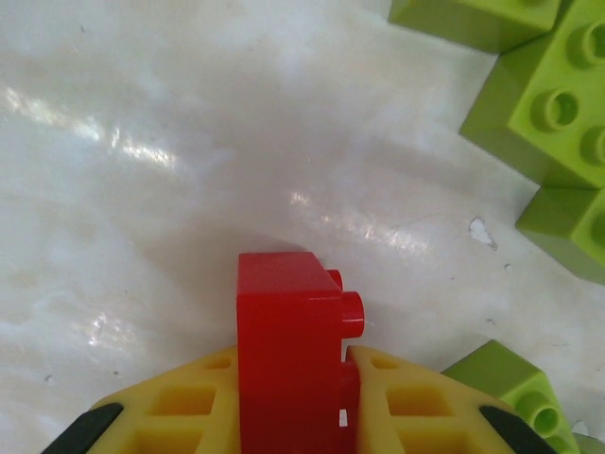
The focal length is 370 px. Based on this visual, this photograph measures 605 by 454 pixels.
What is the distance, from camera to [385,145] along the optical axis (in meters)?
0.099

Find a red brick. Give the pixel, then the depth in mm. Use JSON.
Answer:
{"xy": [284, 331], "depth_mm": 68}

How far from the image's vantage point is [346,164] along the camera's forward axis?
9.8 centimetres

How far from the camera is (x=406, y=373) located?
75 millimetres

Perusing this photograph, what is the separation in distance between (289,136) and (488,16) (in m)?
0.052

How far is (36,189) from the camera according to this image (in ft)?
0.286

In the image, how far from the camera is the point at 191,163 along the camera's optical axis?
92 millimetres

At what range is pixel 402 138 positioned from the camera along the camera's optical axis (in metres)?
0.100

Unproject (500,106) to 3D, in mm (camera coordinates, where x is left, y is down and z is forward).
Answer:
(-50, -30, 89)

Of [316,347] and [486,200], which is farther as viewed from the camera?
[486,200]

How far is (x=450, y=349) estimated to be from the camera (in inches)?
4.42

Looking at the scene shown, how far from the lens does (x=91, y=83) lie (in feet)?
0.281

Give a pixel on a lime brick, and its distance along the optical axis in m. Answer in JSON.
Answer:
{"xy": [495, 378], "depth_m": 0.101}

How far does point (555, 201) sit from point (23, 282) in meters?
0.139

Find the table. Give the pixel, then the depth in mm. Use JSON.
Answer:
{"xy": [170, 142], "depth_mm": 90}

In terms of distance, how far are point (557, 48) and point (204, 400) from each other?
10.6 centimetres

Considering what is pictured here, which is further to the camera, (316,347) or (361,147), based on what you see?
(361,147)

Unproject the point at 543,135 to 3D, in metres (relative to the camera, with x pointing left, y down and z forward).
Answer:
(-0.057, -0.022, 0.085)

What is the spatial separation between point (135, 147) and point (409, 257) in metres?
0.078
